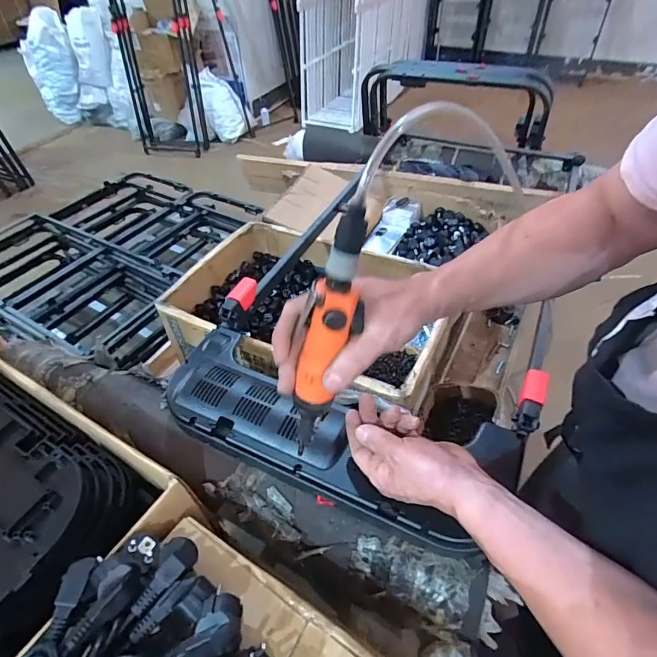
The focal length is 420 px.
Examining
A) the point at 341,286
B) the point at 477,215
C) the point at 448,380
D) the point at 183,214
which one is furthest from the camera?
the point at 183,214

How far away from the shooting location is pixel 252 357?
0.751 meters

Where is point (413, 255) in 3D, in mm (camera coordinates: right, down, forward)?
(204, -175, 1014)

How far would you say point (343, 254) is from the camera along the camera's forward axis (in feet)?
1.053

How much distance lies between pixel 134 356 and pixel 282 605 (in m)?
1.279

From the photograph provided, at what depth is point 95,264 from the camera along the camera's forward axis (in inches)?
75.12

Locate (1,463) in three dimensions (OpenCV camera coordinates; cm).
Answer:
(-36.7, 15.1, 47.6)

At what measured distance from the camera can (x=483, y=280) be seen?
415 mm

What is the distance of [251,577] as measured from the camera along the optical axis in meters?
0.422

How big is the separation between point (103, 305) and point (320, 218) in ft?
4.668

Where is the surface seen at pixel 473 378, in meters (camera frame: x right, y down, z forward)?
(0.318, 0.110, 0.928)

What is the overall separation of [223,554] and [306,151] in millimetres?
1136

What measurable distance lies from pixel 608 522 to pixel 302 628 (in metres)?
0.296

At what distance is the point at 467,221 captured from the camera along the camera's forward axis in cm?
108.4

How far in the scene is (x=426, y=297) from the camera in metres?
0.389

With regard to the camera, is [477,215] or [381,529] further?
[477,215]

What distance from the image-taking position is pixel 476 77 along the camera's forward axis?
1061mm

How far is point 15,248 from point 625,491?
2457 millimetres

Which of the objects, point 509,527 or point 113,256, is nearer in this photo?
point 509,527

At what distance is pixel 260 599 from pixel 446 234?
89.1 cm

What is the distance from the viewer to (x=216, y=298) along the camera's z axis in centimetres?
92.0

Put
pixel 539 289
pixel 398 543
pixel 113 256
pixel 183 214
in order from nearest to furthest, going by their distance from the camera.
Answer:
1. pixel 539 289
2. pixel 398 543
3. pixel 113 256
4. pixel 183 214

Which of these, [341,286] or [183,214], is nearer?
[341,286]
